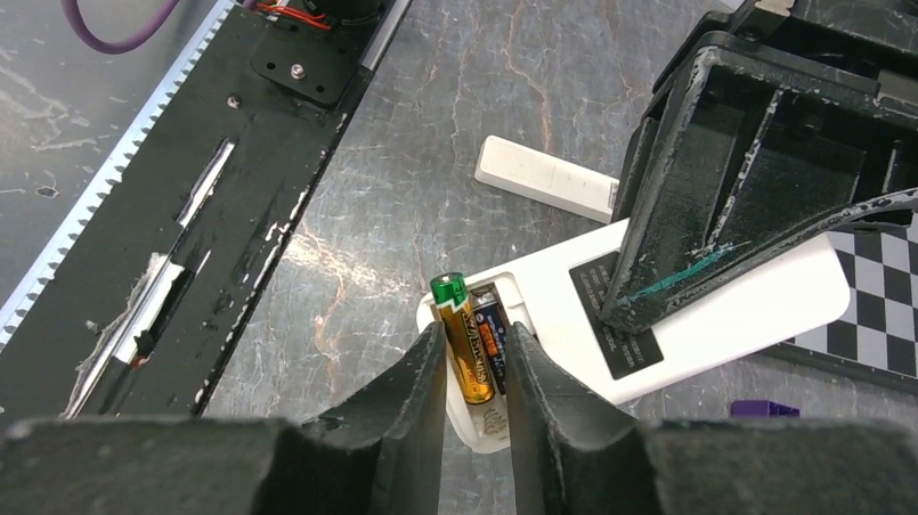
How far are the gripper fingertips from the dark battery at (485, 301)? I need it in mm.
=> roughly 11 millimeters
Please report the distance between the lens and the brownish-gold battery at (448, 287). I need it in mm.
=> roughly 146 millimeters
